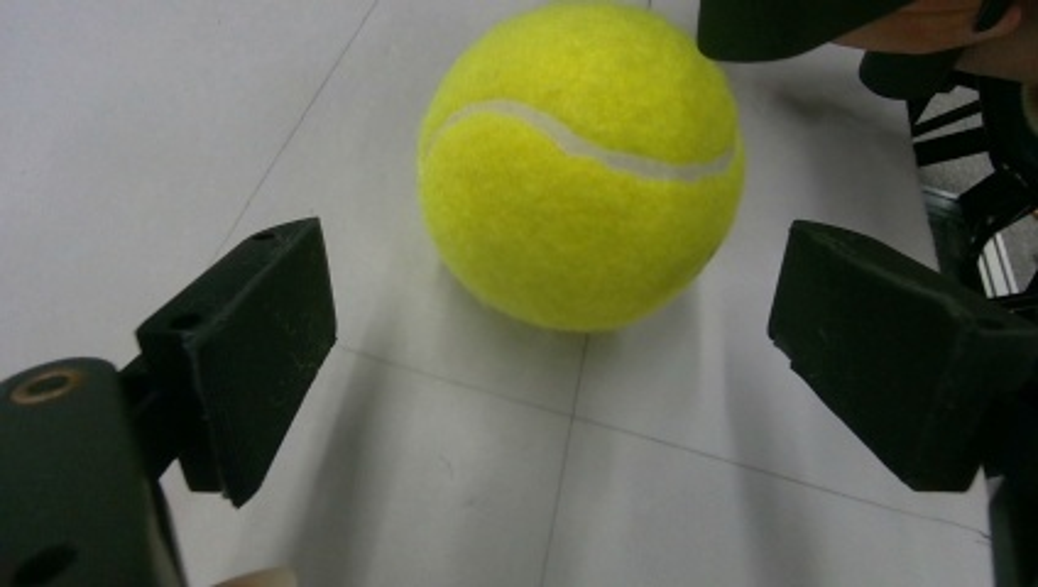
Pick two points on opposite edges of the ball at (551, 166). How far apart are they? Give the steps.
Actual size ≈ 5.7 cm
Opposite edges: (419, 166), (743, 166)
Apparent size = 743 − 419 = 324 px
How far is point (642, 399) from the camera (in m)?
0.13
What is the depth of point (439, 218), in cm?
9.7
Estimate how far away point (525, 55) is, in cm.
8.8
